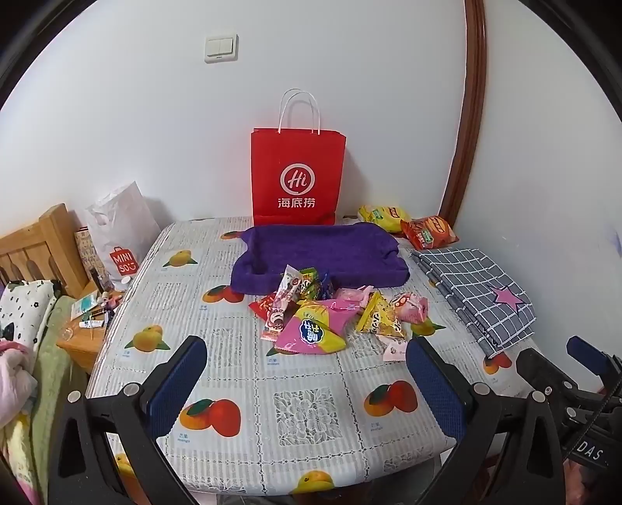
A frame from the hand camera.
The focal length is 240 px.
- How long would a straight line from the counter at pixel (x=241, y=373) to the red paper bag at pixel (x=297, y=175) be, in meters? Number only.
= 0.456
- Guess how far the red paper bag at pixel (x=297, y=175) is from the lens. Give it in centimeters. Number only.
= 55.2
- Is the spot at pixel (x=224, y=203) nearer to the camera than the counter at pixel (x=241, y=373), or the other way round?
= counter at pixel (x=241, y=373)
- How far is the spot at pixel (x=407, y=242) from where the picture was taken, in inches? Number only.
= 25.9
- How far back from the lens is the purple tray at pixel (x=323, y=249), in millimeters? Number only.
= 584
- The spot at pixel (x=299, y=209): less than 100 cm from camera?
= yes
